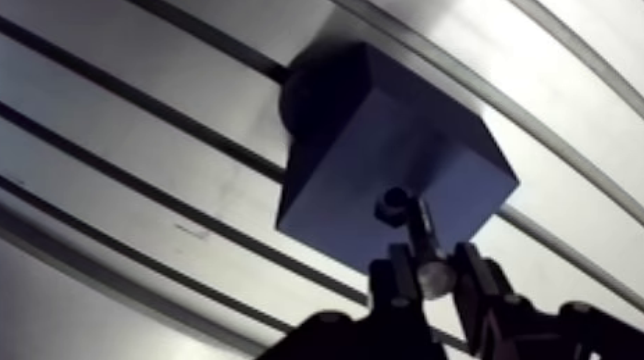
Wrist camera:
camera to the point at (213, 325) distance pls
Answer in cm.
34.9 centimetres
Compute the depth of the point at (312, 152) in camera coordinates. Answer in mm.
228 millimetres
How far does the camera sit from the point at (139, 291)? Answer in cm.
33.6 centimetres
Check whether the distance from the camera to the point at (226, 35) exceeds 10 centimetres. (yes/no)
yes
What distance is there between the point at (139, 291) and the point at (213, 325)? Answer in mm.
56 millimetres
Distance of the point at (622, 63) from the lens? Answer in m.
0.249 metres
